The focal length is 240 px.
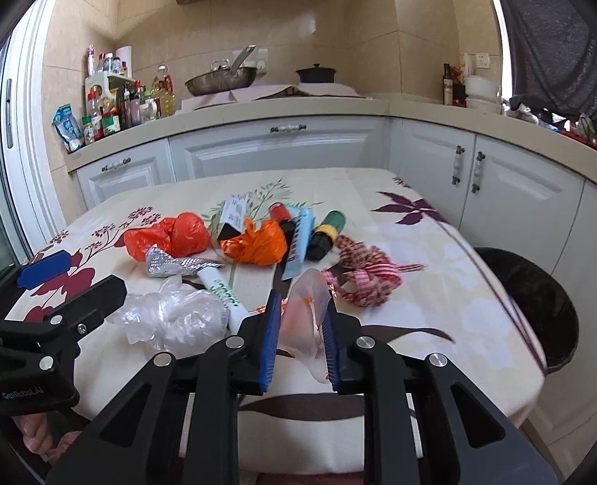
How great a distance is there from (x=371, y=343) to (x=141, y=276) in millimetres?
242

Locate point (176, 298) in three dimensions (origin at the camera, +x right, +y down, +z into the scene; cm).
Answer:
(-8.4, 3.9, 14.6)

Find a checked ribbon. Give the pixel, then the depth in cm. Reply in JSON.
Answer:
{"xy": [362, 275], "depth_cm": 16.5}

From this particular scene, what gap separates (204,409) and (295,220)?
230mm

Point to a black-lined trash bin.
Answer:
(532, 294)

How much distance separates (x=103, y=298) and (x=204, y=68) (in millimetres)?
1319

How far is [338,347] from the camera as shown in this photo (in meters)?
0.076

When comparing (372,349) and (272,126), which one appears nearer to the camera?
(372,349)

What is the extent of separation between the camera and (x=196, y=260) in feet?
0.711

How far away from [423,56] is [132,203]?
4.054 feet

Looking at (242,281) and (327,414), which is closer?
(327,414)

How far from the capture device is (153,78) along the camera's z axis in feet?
2.841

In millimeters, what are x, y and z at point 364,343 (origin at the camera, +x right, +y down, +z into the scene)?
(22, 35, 74)

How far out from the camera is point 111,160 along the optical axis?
0.567 m

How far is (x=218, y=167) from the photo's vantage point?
71.8 cm

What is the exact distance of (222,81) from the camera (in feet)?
2.365

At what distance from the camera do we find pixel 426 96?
0.818 metres

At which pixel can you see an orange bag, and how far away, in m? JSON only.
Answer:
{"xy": [258, 246], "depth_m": 0.212}

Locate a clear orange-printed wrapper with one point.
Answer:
(305, 314)

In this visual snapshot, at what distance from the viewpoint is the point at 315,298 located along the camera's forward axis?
10.7 centimetres

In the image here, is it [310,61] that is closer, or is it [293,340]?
[293,340]
